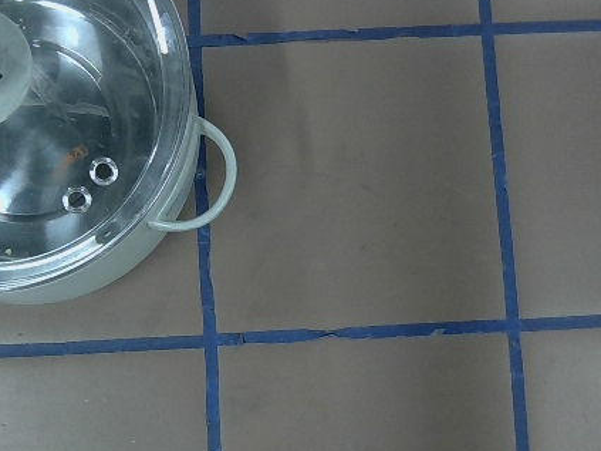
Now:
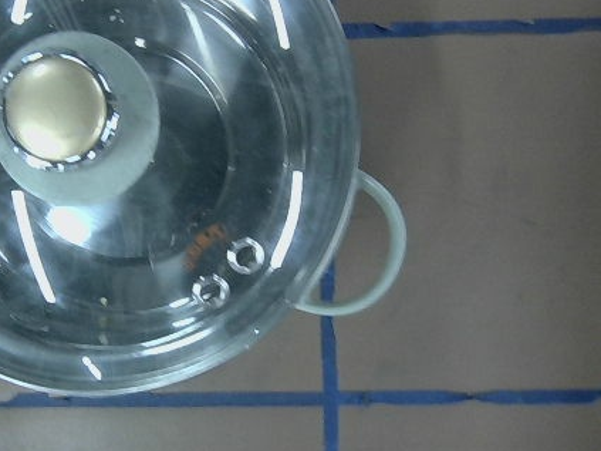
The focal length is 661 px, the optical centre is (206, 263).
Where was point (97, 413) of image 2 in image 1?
[8, 362]
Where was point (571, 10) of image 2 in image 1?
[387, 21]
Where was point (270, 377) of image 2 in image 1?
[159, 325]
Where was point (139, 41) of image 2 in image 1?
[37, 40]
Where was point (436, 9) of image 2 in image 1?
[281, 21]
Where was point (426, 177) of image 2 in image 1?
[281, 153]
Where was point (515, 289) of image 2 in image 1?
[358, 242]
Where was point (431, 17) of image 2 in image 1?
[277, 28]
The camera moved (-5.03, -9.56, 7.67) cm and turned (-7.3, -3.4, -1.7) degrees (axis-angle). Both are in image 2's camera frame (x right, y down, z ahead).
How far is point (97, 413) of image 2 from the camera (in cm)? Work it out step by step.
Same point in image 1: (8, 362)
Lens distortion: small
With the camera's turn undone = (8, 362) rotated by (7.3, 3.4, 1.7) degrees = (50, 271)
Disparity in y = 271 - 413 = -142 px
Pixels from centre = 271 - 263 = 8 px
Depth = (focal length * move down - pixels from centre * move ahead) / disparity = (661 * (-9.56) - 8 * 7.67) / (-142) = (-6319.16 - 61.36) / (-142) = -6380.52 / (-142) = 44.9 cm
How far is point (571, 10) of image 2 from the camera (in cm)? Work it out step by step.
Same point in image 1: (387, 21)
Lens distortion: small
With the camera's turn undone = (387, 21) rotated by (7.3, 3.4, 1.7) degrees = (451, -79)
Disparity in x = 451 - 571 = -120 px
Pixels from centre = 451 - 206 = 245 px
Depth = (focal length * move right - pixels from centre * move ahead) / disparity = (661 * (-5.03) - 245 * 7.67) / (-120) = (-3324.83 - 1879.15) / (-120) = -5203.98 / (-120) = 43.4 cm
